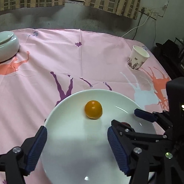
* **the orange fruit @ column 93, row 109 aperture needed:** 4 cm
* **the white plate @ column 69, row 166 → the orange fruit @ column 93, row 109 length:** 12 cm
* **the orange fruit @ column 93, row 109 depth estimate:** 23 cm
* **the white plate @ column 69, row 166 distance from viewpoint:** 19 cm
